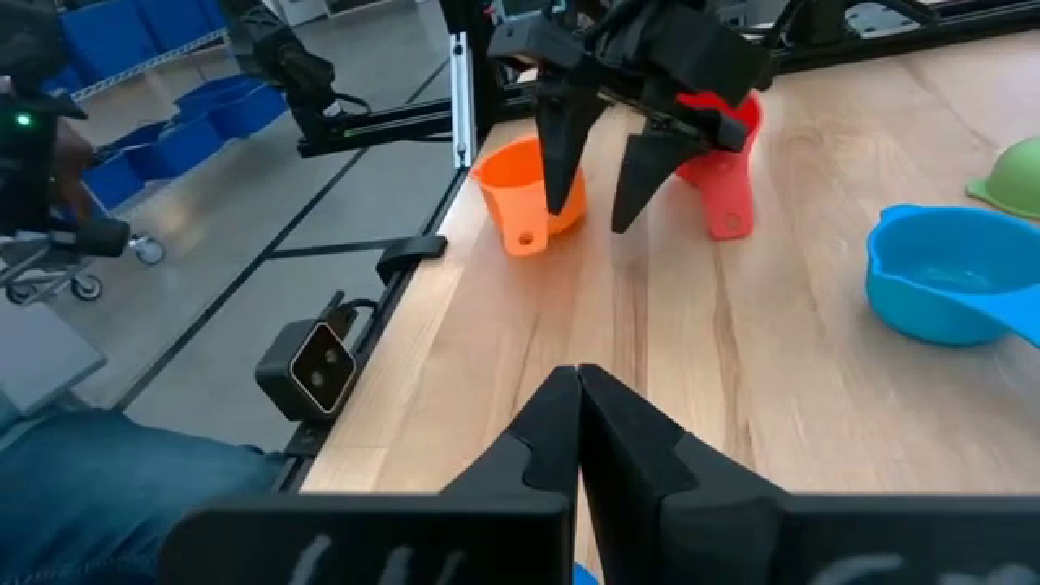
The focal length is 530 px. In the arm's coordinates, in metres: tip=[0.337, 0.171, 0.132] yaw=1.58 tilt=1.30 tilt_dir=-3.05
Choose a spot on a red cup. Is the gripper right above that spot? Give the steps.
Red cup: pixel (727, 182)
Spot straight below the gripper: below the picture
Gap right in the picture ~ 0.101 m
Gap up in the picture ~ 0.255 m
Picture right, in the arm's axes = (cos(yaw), sin(yaw)) = (cos(1.58), sin(1.58)) = (-0.009, 1.000)
Picture up, in the arm's axes = (-sin(yaw), cos(yaw)) = (-1.000, -0.009)
Move = gap right * picture right + gap up * picture up = 0.101 * (-0.009, 1.000) + 0.255 * (-1.000, -0.009) = (-0.256, 0.099) m
New position = tip + move = (0.337, 0.171) + (-0.256, 0.099) = (0.081, 0.270) m
Length of the move = sqrt((-0.256)**2 + 0.099**2) = 0.274 m
Lined up (within 0.02 m)? 0.274 >= 0.02, so no
